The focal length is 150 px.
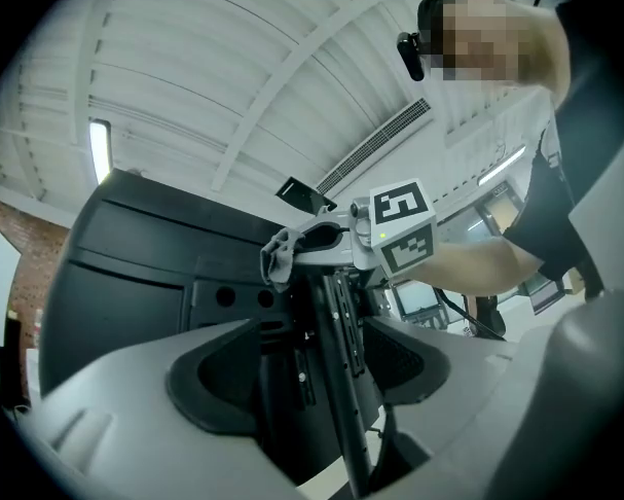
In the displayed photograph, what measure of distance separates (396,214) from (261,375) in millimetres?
343

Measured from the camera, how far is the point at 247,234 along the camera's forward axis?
400 millimetres

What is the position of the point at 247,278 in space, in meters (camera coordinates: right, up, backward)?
(-0.110, -0.049, -0.253)

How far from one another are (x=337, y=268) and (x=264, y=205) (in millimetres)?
2034

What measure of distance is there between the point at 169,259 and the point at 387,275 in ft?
1.185

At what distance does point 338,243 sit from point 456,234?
4095 mm

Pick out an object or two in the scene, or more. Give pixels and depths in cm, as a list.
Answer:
- stand column [340,365]: 23.3 cm

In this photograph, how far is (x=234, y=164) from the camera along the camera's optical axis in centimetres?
139.4

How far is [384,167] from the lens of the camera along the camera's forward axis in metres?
1.405

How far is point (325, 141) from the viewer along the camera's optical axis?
1372 millimetres

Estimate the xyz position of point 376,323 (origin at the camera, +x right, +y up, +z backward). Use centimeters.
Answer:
(3.5, -4.0, -7.6)

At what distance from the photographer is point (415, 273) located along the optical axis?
0.204 metres

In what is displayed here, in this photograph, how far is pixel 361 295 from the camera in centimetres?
44.8

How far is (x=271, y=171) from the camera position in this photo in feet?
5.193

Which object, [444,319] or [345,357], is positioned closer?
[345,357]

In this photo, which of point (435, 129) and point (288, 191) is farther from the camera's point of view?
point (435, 129)

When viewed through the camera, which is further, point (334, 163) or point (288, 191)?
point (334, 163)

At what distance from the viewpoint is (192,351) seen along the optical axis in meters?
0.042
